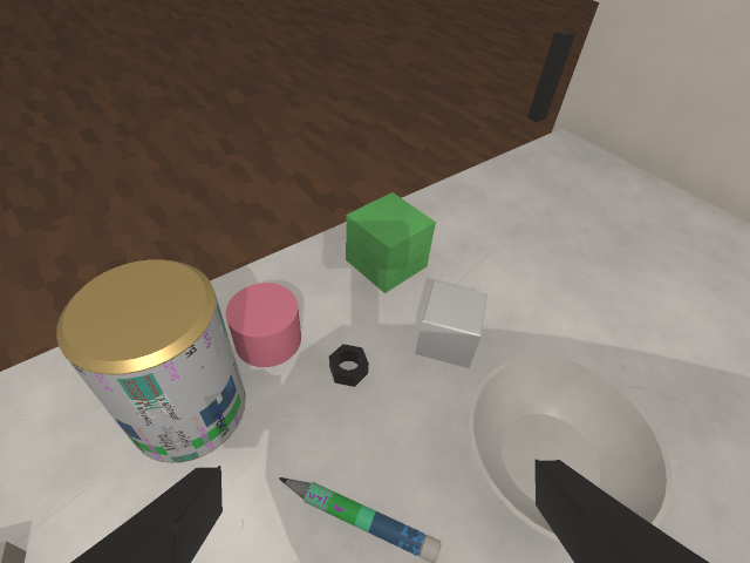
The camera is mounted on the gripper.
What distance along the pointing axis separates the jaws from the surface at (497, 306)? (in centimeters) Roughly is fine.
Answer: 23 cm.
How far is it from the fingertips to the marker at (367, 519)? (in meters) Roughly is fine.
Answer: 0.11 m.
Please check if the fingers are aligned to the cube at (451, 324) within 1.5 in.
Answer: No.
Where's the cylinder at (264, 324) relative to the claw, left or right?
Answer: Left.
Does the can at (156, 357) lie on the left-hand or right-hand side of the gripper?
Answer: Left.
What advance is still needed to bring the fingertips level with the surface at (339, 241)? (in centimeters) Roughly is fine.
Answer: 28 cm.
